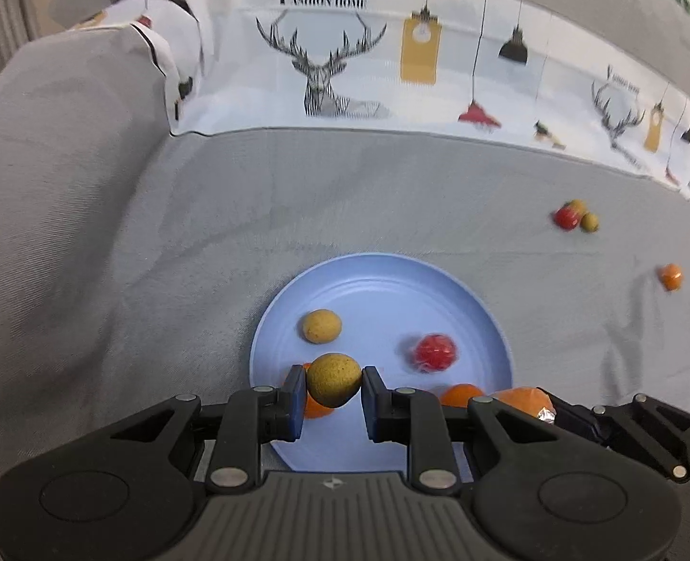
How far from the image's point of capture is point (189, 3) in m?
0.349

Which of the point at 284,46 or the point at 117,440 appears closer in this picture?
the point at 117,440

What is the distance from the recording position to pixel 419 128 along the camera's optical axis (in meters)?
0.461

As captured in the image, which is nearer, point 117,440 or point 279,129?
point 117,440

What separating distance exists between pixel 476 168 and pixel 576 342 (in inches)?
9.84

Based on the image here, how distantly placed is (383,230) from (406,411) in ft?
0.837

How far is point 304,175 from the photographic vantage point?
1.222 feet

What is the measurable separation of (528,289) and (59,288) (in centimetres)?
39.7

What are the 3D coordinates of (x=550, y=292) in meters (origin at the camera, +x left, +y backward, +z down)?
(-0.216, -0.327, 0.011)

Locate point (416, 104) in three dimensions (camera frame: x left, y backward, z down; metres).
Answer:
(-0.111, -0.489, -0.270)

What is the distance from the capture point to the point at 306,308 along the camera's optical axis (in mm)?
271

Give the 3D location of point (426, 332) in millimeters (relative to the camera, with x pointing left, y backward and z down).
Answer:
(-66, -277, 41)

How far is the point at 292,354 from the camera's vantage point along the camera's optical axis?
0.252m

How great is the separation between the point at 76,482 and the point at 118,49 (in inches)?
14.59

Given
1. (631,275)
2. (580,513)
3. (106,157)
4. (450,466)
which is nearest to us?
(580,513)

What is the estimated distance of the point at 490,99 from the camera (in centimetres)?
50.7

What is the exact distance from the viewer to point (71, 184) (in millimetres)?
181

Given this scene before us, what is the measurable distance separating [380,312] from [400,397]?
0.587ft

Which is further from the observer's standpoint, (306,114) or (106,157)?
(306,114)

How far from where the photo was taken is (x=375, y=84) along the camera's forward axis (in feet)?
1.578

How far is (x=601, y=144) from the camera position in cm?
53.7

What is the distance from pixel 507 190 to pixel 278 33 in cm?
38.8

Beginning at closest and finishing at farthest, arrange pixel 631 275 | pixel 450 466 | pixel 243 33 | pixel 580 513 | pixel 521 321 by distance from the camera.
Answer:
pixel 580 513
pixel 450 466
pixel 521 321
pixel 631 275
pixel 243 33
